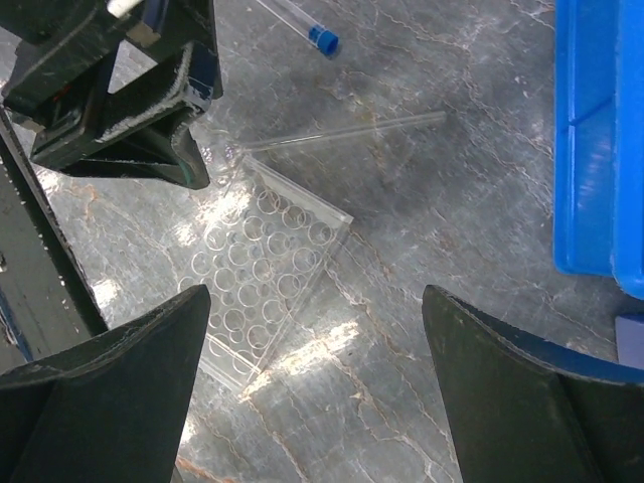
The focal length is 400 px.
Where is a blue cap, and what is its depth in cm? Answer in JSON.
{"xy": [327, 42], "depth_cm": 25.9}
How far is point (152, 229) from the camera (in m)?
0.298
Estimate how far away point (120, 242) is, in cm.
30.4
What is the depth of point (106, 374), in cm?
7.8
